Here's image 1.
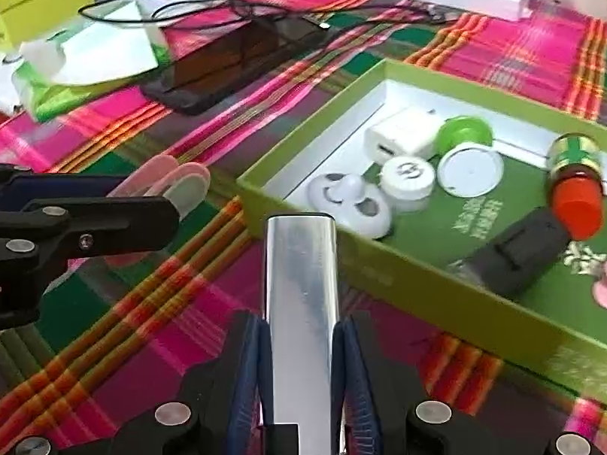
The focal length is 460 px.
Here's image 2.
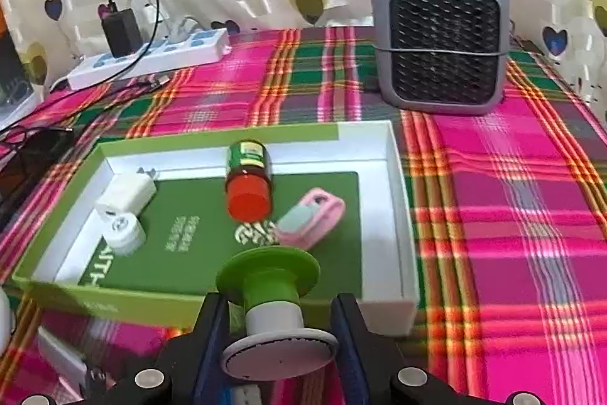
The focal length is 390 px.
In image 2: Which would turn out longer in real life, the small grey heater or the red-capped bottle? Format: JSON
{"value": "small grey heater"}

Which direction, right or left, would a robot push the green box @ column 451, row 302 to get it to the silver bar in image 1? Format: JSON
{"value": "left"}

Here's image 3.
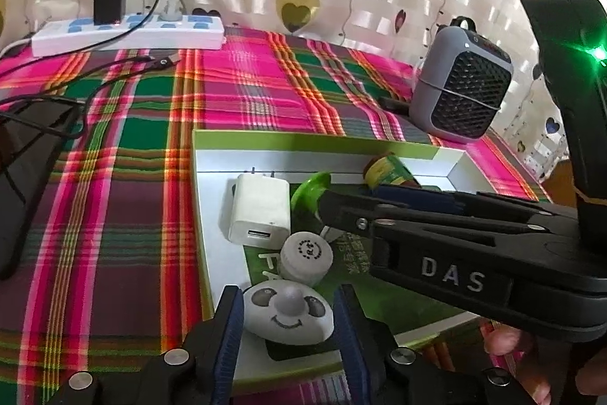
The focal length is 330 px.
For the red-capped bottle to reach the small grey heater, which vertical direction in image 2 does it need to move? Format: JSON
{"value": "up"}

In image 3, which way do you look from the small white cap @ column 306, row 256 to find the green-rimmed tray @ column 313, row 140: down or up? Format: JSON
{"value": "up"}

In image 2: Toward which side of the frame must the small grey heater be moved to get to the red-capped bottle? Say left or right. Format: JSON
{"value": "left"}

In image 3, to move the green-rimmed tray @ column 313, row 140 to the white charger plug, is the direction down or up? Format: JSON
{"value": "down"}

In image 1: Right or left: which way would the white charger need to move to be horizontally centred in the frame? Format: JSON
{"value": "left"}

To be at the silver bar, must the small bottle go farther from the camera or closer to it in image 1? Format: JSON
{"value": "closer"}

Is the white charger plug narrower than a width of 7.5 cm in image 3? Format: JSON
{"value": true}

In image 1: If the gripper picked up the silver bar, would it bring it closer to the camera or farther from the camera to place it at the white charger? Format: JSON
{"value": "farther"}

